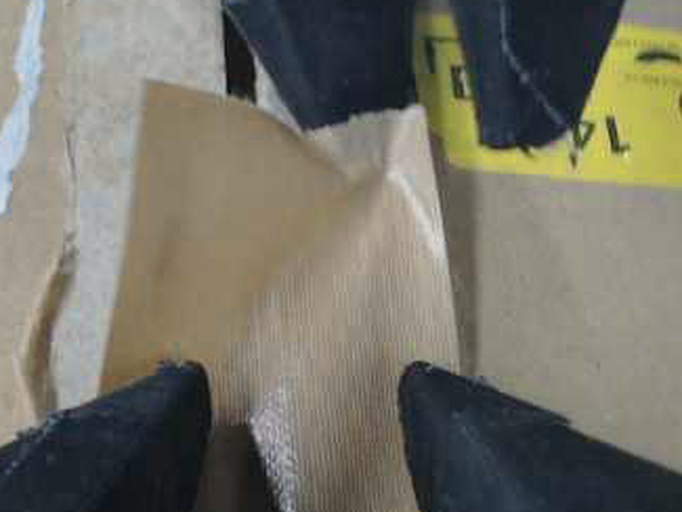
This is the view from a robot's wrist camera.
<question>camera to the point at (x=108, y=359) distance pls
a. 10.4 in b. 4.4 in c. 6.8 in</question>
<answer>c.</answer>
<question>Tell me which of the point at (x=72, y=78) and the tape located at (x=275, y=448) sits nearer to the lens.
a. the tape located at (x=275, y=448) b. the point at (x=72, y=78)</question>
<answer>a.</answer>
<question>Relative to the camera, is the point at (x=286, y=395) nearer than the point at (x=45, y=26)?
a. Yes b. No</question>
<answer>a.</answer>
